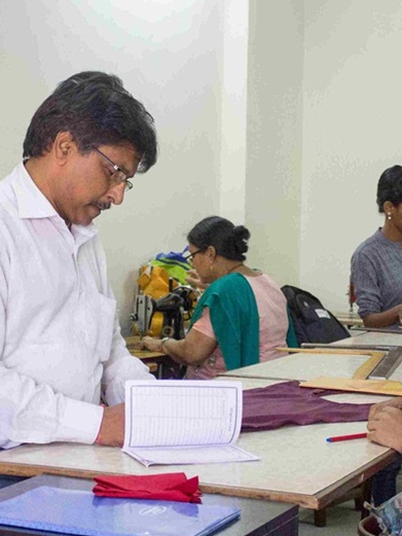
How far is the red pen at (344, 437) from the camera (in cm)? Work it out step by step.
Opposite edges: (325, 440), (367, 434)
Real span parallel to the image plane ≈ 9.3 cm
Span in the image = √((367 − 325)² + (440 − 434)²) = 42 px
Focal length ≈ 970 px
Distance = focal length × real span / span in the image = 970 × 9.3 / 42 = 214.8 cm
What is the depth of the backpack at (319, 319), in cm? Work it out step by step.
Opposite edges: (291, 285), (309, 344)
Real span parallel to the image plane ≈ 26.4 cm
Span in the image = √((309 − 291)² + (344 − 285)²) = 62 px
Distance = focal length × real span / span in the image = 970 × 26.4 / 62 = 413.0 cm
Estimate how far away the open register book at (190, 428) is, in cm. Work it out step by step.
Opposite edges: (124, 423), (241, 420)
Real span parallel to the image plane ≈ 24.0 cm
Span in the image = √((241 − 124)² + (423 − 420)²) = 117 px
Distance = focal length × real span / span in the image = 970 × 24.0 / 117 = 199.0 cm
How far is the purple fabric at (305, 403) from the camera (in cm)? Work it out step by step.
Opposite edges: (242, 417), (369, 405)
Real span parallel to the image plane ≈ 31.9 cm
Span in the image = √((369 − 242)² + (417 − 405)²) = 128 px
Distance = focal length × real span / span in the image = 970 × 31.9 / 128 = 241.7 cm
